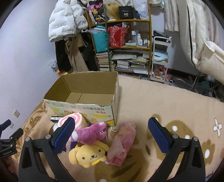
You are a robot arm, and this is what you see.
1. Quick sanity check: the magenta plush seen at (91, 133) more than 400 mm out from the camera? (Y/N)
N
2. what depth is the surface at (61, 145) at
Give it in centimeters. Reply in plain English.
The estimated depth of the surface at (61, 145) from the camera is 6.1 cm.
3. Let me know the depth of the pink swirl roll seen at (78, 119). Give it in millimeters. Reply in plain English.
Measured from the camera, the pink swirl roll seen at (78, 119) is 212 mm away.
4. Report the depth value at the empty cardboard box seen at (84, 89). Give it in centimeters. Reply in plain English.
The estimated depth of the empty cardboard box seen at (84, 89) from the camera is 36.8 cm.
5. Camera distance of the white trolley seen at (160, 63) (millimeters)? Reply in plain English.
The distance between the lens and the white trolley seen at (160, 63) is 793 mm.
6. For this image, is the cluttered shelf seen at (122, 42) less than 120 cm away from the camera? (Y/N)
Y
